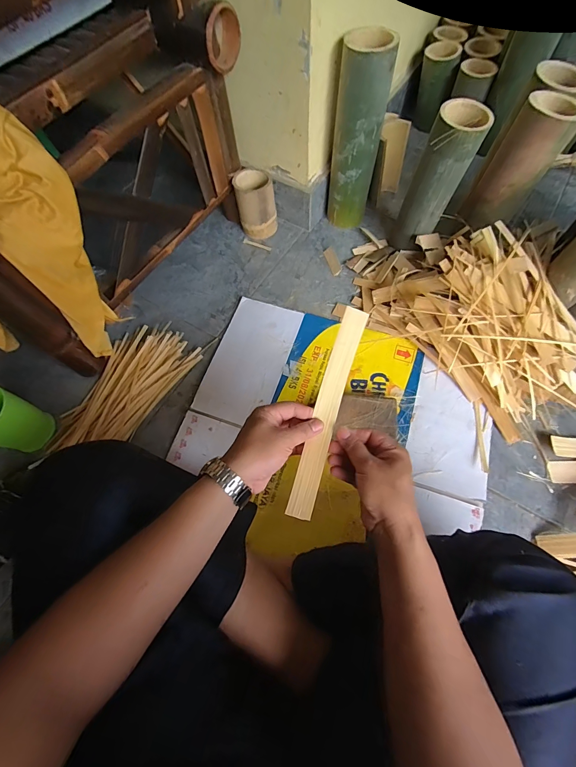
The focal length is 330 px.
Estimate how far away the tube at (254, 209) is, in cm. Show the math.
Edges: (248, 168), (264, 241)
True size ≈ 17.3 cm
Size in pixels = √((264 - 248)² + (241 - 168)²) = 75 px
Depth = focal length × true size / size in pixels = 330 × 17.3 / 75 = 76.1 cm
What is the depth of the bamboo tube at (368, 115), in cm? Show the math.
Edges: (373, 26), (344, 228)
True size ≈ 42.3 cm
Size in pixels = √((373 - 344)² + (228 - 26)²) = 204 px
Depth = focal length × true size / size in pixels = 330 × 42.3 / 204 = 68.4 cm
